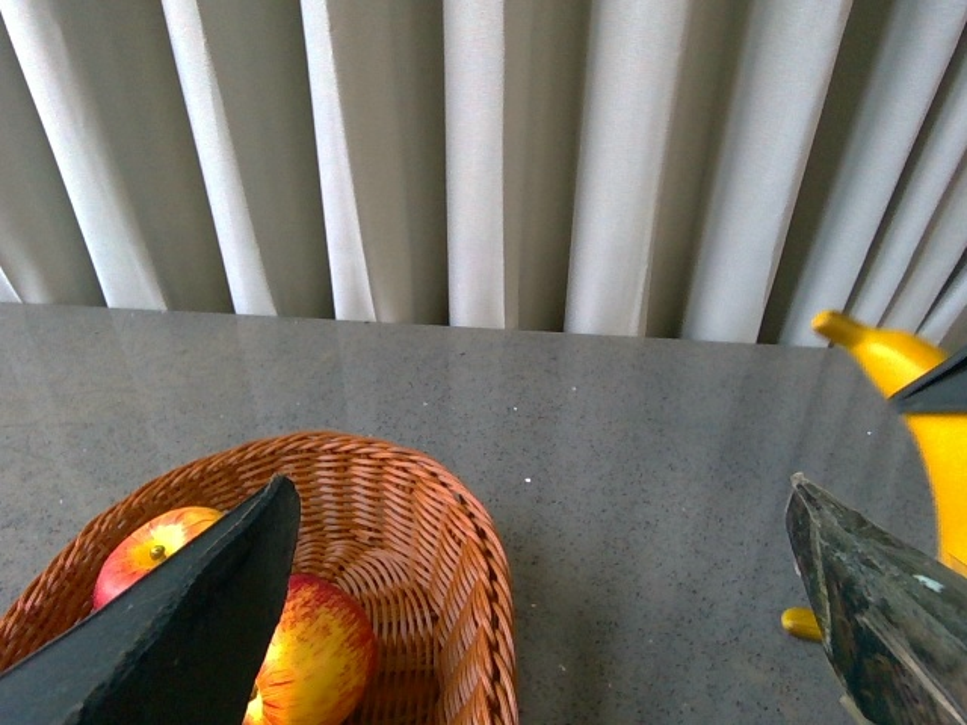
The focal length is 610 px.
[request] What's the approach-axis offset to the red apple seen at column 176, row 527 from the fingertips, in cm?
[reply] 15.5 centimetres
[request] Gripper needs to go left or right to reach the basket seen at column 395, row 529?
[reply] left
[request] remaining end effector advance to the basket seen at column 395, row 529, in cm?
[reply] 20.6 centimetres
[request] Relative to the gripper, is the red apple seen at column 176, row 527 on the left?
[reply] yes
